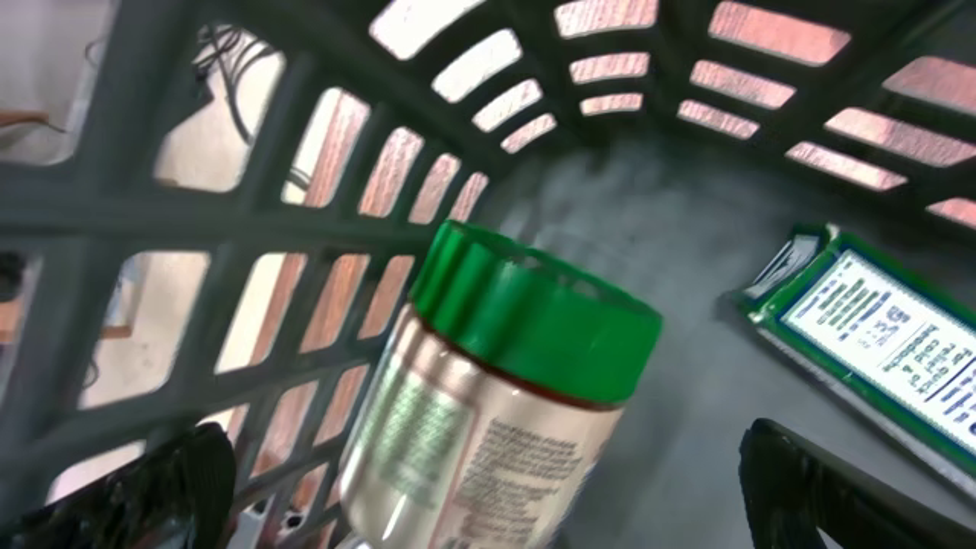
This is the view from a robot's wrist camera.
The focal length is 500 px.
Projected onto the approach axis, the distance from the fingertips to the jar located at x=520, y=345 comes to 0.019 metres.
The left/right gap between the gripper fingers and the jar measures 0.008 metres right.
To face the jar head-on, the arm should shift in its camera frame up.
